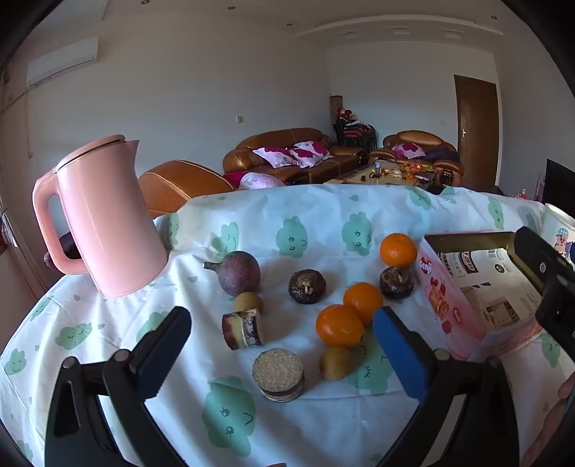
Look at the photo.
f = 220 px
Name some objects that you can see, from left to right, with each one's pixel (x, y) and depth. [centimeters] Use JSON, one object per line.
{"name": "sugarcane piece", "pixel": [244, 329], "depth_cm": 16.3}
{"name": "pink floral pillow", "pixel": [251, 180], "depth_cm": 132.9}
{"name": "pink floral pillow", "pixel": [278, 157], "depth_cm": 227.5}
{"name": "pink floral pillow", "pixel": [305, 158], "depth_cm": 252.8}
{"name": "dark dried mushroom", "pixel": [306, 286], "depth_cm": 21.0}
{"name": "pink floral pillow", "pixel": [316, 148], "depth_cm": 287.4}
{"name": "brown leather sofa", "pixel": [345, 159], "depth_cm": 288.5}
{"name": "dark dried mushroom", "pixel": [396, 282], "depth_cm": 19.7}
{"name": "pink floral pillow", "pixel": [408, 150], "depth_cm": 277.6}
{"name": "brown leather sofa", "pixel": [450, 172], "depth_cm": 232.7}

